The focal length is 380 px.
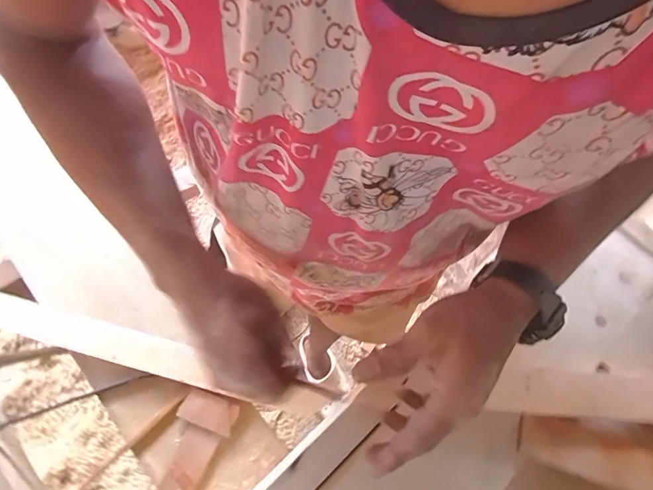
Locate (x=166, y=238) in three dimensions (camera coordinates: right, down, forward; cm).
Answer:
(-12.7, -0.5, 29.7)

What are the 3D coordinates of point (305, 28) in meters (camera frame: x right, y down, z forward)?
(-0.009, -0.092, 0.164)

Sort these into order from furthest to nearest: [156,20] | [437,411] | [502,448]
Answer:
[502,448]
[437,411]
[156,20]

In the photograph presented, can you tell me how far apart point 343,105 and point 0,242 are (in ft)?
6.41

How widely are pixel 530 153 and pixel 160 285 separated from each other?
27.2 centimetres

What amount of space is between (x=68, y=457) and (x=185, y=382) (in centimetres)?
111.0

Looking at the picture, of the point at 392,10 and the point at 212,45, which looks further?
the point at 212,45

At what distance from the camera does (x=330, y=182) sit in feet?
0.85

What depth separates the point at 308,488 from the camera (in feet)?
1.19

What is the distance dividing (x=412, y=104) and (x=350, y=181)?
7.1cm

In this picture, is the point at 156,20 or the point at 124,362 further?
the point at 124,362

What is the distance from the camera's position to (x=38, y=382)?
4.301 feet

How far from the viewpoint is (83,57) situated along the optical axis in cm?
28.9

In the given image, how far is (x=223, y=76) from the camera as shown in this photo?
0.19m

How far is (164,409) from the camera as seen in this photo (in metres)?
0.50

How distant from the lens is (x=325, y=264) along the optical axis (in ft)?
1.15

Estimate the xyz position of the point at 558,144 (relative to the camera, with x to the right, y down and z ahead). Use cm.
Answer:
(11.3, -4.9, 19.4)

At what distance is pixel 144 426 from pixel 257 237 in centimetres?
33.8

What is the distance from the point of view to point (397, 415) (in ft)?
1.12

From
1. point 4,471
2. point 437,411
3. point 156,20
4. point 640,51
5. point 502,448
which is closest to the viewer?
point 640,51

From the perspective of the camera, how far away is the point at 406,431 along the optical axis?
28.7 cm

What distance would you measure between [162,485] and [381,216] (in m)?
0.45

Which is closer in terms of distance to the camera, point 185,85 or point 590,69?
point 590,69
